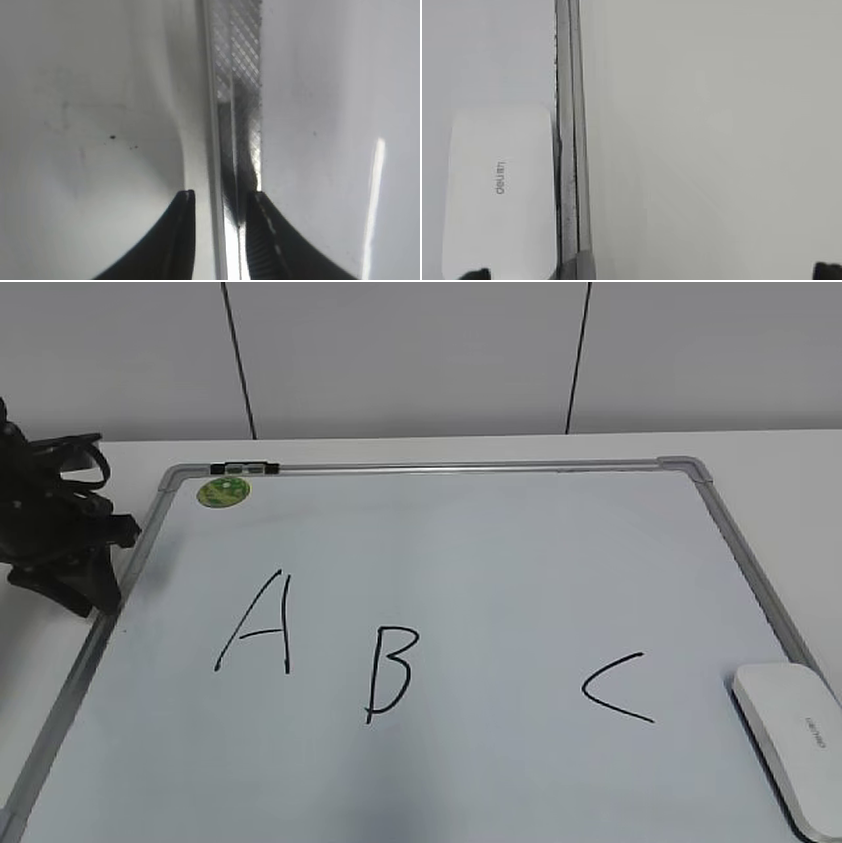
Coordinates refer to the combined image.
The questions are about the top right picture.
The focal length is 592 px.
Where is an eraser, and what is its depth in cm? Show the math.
Position in the image: (499, 198)
Opposite edges: (445, 202), (554, 202)
Apparent size = 554 - 445 = 109 px
Physical size ≈ 6.0 cm
Distance = focal length * physical size / apparent size = 592 * 6.0 / 109 = 32.6 cm
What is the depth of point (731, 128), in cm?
42.5
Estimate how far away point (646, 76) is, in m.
0.45
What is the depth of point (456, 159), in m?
0.35
